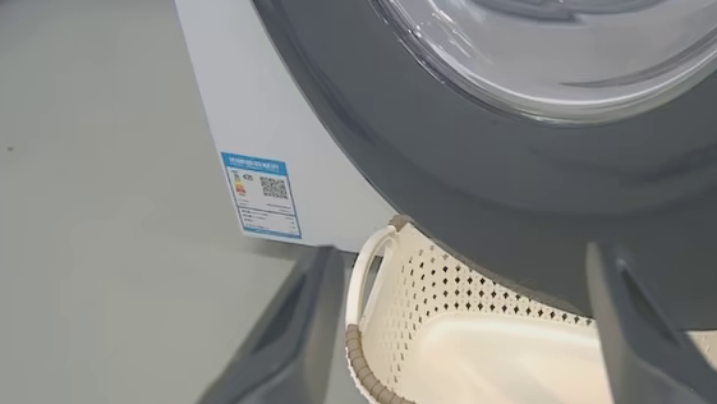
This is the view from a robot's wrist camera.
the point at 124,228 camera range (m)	0.757
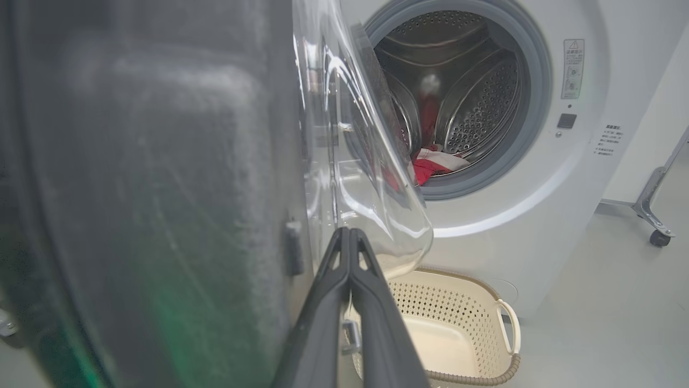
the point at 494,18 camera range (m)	0.345
